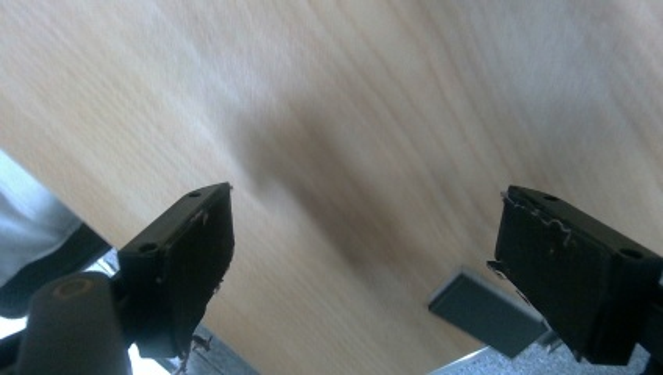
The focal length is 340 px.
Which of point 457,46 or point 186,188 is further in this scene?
point 186,188

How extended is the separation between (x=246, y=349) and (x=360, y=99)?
0.390 ft

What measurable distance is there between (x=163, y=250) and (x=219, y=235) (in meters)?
0.024

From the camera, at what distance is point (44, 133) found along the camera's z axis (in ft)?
0.385

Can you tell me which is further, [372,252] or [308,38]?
[372,252]

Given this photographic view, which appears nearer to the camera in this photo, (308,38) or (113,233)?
(308,38)

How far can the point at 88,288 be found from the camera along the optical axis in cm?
6.1

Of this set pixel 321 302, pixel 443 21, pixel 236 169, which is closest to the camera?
pixel 443 21

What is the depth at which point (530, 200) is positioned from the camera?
8.4 cm

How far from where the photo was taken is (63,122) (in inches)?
4.55

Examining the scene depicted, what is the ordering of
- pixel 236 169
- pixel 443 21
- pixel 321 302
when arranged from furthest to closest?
pixel 321 302
pixel 236 169
pixel 443 21

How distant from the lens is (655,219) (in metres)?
0.119

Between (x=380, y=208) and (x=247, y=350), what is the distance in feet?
0.296

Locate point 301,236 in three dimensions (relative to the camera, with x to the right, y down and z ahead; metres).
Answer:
(-0.011, 0.018, 0.128)

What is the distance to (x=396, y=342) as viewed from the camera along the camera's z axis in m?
0.146

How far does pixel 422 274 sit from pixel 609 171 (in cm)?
7.2

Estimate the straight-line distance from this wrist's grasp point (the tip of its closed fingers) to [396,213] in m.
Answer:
0.018

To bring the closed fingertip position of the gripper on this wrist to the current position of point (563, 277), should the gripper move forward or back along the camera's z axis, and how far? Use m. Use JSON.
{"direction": "back", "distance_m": 0.040}

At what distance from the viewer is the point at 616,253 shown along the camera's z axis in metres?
0.061

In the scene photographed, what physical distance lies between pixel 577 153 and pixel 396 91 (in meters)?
0.064

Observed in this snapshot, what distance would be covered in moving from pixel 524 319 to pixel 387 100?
4.16 inches

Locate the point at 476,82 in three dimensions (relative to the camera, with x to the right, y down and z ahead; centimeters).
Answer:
(4.5, -3.3, 10.4)

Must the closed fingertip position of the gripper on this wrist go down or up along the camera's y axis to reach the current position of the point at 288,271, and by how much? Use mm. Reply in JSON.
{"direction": "down", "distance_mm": 25}

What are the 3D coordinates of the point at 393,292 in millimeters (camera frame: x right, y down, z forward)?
(25, 42, 136)

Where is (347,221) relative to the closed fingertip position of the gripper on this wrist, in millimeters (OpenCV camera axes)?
(-2, 4, 13)

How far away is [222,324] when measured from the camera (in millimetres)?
146

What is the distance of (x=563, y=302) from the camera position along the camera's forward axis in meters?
0.072
